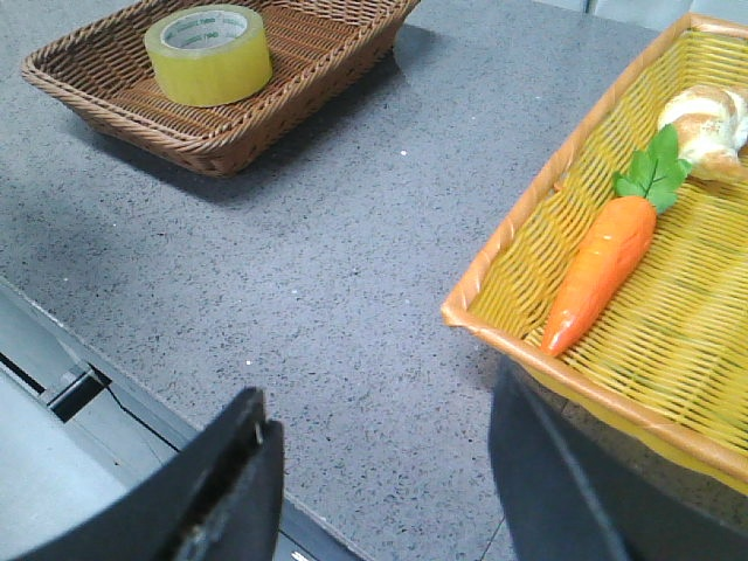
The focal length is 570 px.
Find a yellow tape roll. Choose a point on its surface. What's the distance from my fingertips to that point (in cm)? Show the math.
Where the fingertips would meet: at (385, 424), depth ≈ 11.7 cm
Yellow tape roll: at (208, 55), depth ≈ 50.8 cm
Ahead = object depth - fingertip depth = 50.8 - 11.7 = 39.1 cm
Right of the fingertips ≈ -14.5 cm
Down from the fingertips ≈ -21.7 cm
Straight-line distance = sqrt(ahead^2 + right^2 + down^2) = sqrt(39.1^2 + (-14.5)^2 + (-21.7)^2) = 47.0 cm
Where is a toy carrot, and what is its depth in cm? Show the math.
Position in the image: (614, 246)
Edges: (590, 228), (642, 257)
Span in the image = sqrt((642 - 590)^2 + (257 - 228)^2) = 60 px
True span ≈ 3.7 cm
Distance = focal length * true span / span in the image = 570 * 3.7 / 60 = 35.1 cm
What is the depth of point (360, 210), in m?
0.46
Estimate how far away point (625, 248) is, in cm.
37.1
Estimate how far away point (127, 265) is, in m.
0.43
